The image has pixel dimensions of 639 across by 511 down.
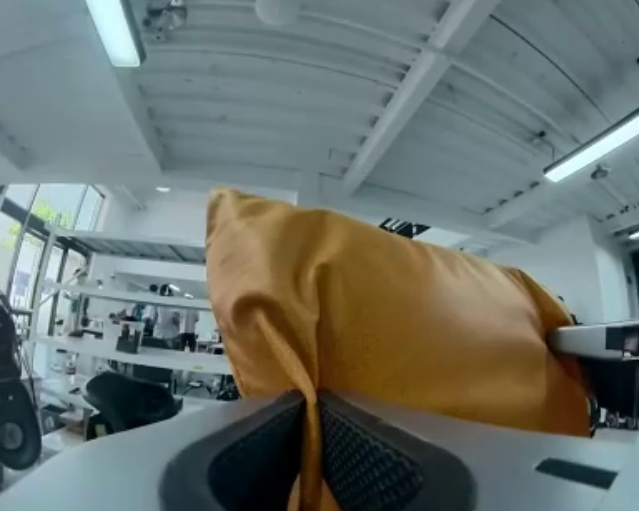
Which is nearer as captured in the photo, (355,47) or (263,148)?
(355,47)

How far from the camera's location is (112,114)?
163.7cm

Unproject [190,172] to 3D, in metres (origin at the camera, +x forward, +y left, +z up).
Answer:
(2.324, 1.299, 0.858)

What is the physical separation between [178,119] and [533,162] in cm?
337.6

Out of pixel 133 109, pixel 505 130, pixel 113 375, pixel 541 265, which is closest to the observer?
pixel 113 375

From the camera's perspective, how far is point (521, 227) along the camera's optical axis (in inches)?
134.15

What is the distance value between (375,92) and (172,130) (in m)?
1.76

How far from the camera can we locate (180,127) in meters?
1.94

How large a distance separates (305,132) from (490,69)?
148.8 centimetres

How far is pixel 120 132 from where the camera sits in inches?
73.19

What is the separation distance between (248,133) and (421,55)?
1.50m

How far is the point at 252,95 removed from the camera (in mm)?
1687

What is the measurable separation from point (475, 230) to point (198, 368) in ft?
11.62

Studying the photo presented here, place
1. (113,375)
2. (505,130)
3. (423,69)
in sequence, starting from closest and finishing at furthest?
(113,375), (423,69), (505,130)

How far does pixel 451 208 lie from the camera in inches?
121.23

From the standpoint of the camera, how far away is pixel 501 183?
251.7 centimetres

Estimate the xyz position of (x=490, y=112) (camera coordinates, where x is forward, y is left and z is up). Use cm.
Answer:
(164.2, -134.1, 113.0)

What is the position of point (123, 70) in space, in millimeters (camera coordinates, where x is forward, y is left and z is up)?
(1213, 1294, 1271)

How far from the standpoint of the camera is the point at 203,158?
7.858ft

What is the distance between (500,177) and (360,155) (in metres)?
1.62

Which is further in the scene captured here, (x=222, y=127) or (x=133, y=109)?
(x=222, y=127)

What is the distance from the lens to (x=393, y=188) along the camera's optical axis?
2868 mm

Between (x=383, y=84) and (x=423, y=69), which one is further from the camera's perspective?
(x=383, y=84)
